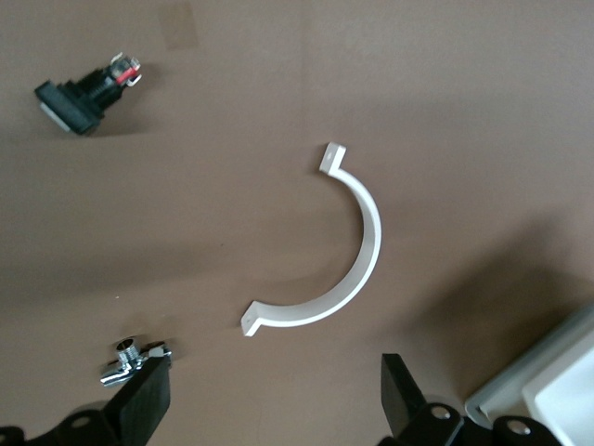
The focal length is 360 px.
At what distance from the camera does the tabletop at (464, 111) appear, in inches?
About 13.8 in
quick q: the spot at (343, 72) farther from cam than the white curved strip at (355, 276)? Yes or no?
No
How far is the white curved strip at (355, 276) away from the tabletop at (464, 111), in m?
About 0.193 m
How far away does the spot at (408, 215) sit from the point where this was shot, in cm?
About 37.1 cm
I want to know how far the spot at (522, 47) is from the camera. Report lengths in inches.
About 13.6 in
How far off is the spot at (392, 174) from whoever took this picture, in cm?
About 34.9 cm
